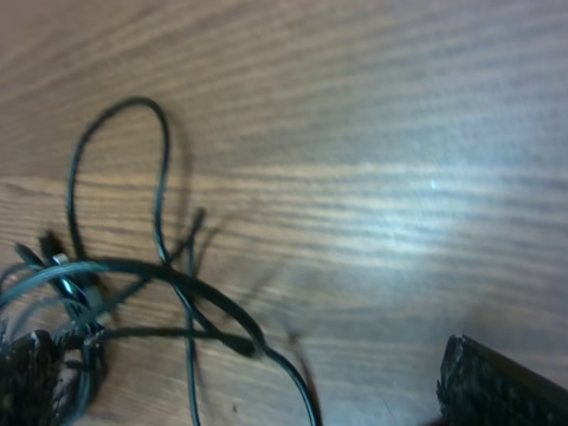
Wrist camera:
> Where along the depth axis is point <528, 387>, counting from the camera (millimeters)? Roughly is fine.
70
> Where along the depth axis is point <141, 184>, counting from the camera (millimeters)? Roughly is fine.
254
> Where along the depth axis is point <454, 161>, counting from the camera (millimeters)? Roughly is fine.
183
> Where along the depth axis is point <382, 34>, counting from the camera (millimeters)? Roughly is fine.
199
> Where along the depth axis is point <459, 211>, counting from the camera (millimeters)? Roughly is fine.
181
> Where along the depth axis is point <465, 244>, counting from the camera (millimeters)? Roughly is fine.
179
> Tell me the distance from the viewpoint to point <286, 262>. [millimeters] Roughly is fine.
211
